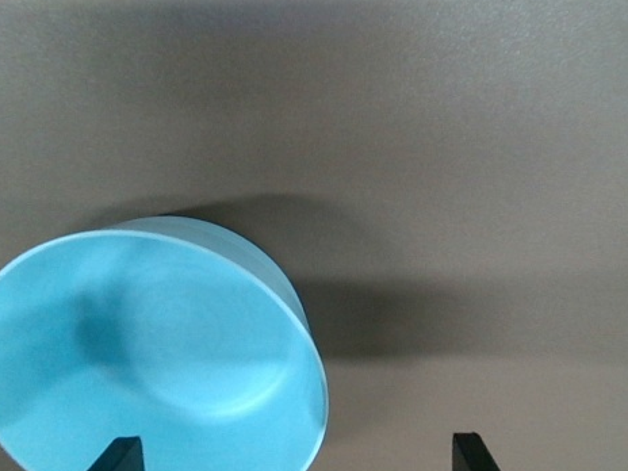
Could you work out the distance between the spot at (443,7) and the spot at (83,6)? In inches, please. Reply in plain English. distance from the spot at (443,7) to the spot at (83,6) is roughly 4.5 in
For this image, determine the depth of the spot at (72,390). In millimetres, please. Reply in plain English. Measured from the camera, the spot at (72,390) is 214 mm away.
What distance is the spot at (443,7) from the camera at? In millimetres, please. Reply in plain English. The distance between the lens and the spot at (443,7) is 165 mm.
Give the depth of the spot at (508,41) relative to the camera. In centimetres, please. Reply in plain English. Looking through the camera, the spot at (508,41) is about 16.7 cm away.
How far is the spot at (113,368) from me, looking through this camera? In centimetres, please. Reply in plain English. From the lens, the spot at (113,368) is about 22.4 cm away.
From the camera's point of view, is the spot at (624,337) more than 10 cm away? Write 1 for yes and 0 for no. 1
